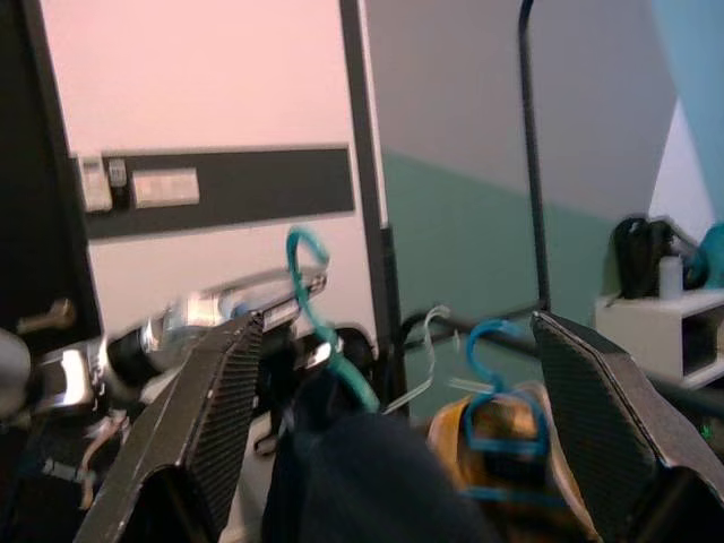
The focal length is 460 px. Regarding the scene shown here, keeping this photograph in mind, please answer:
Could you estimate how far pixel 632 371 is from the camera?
0.082 meters

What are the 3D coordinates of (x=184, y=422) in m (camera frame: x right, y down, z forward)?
(-0.028, 0.025, 0.073)

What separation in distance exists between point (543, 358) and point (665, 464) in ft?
0.132

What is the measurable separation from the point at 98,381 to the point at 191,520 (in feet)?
1.196

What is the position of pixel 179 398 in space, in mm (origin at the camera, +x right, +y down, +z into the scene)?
(-31, 23, 78)

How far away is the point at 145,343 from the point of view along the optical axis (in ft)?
1.219

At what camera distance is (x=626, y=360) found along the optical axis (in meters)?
0.084

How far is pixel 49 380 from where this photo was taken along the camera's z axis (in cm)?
37.1

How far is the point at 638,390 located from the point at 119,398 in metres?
0.402

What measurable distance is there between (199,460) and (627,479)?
0.067 meters

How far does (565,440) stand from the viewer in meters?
0.097

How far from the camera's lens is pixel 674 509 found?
66 mm

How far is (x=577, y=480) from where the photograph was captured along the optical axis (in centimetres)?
9.1

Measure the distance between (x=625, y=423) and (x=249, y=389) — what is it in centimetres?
6.9

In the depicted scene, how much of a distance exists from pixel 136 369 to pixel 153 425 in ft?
1.132

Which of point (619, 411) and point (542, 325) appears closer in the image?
point (619, 411)

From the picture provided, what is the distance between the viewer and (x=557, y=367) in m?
0.098

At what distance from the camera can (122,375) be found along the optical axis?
379mm

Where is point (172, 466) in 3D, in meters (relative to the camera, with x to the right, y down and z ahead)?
(-0.028, 0.029, 0.066)
